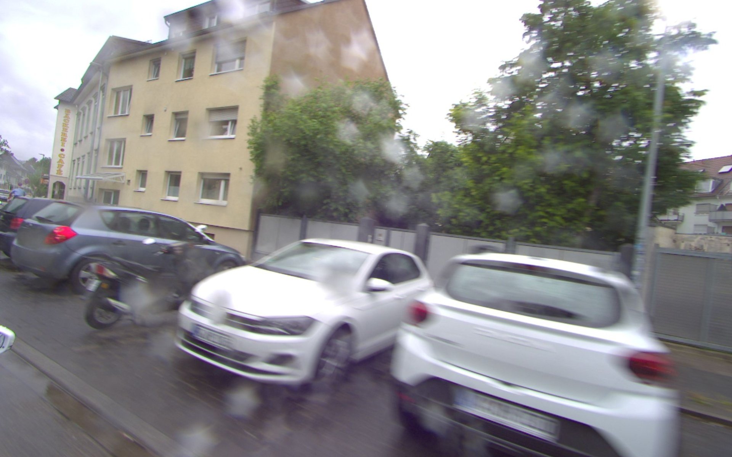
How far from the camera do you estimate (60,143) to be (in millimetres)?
44593

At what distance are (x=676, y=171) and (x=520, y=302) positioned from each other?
796cm

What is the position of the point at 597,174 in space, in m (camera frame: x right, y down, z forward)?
(5.54, -1.50, 9.06)

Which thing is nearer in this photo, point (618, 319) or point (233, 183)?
point (618, 319)

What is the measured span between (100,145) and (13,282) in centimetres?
1780

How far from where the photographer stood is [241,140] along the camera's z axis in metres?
14.7

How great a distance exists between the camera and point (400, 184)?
45.3 feet

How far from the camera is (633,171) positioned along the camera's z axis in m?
8.22

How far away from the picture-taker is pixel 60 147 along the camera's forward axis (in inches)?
1758

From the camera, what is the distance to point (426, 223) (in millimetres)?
11826

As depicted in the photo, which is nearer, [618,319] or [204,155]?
[618,319]

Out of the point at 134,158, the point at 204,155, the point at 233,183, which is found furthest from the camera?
the point at 134,158

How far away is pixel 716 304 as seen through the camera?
7511mm

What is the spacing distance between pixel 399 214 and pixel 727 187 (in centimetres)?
5762

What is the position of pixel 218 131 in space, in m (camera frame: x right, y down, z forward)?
(-6.51, -4.50, 16.41)

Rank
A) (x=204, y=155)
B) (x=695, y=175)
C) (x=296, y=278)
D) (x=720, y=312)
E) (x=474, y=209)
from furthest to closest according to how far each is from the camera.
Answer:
(x=204, y=155)
(x=474, y=209)
(x=695, y=175)
(x=720, y=312)
(x=296, y=278)

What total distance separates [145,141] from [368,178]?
12475mm

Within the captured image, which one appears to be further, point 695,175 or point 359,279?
point 695,175

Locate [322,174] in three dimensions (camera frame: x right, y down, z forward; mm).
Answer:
(-1467, -1985, 12156)

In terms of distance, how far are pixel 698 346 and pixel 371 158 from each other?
31.5 ft

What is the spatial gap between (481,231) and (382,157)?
14.0ft

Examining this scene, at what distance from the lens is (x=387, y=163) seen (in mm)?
12420

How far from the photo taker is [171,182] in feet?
58.1
